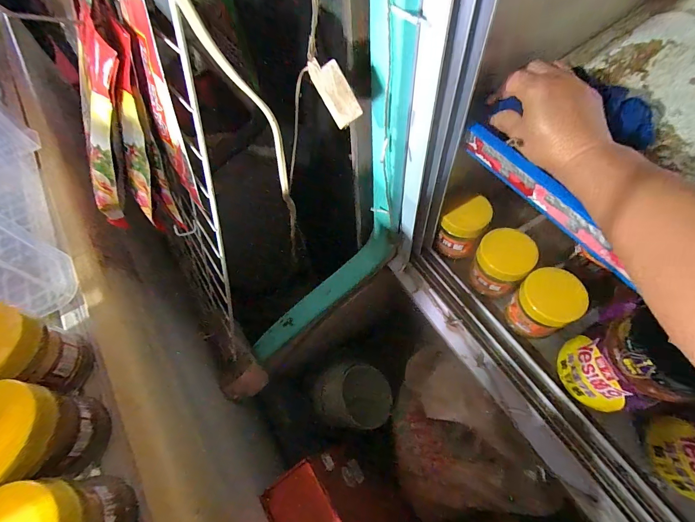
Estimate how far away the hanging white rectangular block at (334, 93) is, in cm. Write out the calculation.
Endpoints: (313, 57), (350, 123)
Physical size ~ 6.1 cm
Apparent size = sqrt((350 - 313)**2 + (123 - 57)**2) = 76 px
Focal length ~ 330 px
Distance from the camera = focal length * physical size / apparent size = 330 * 6.1 / 76 = 26.5 cm
